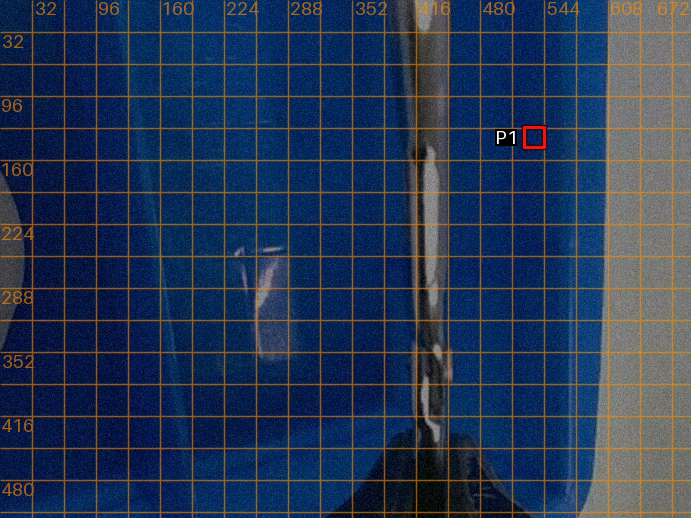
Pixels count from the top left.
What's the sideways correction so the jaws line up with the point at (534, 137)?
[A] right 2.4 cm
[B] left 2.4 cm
A
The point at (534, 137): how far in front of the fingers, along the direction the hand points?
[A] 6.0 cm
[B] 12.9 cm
A
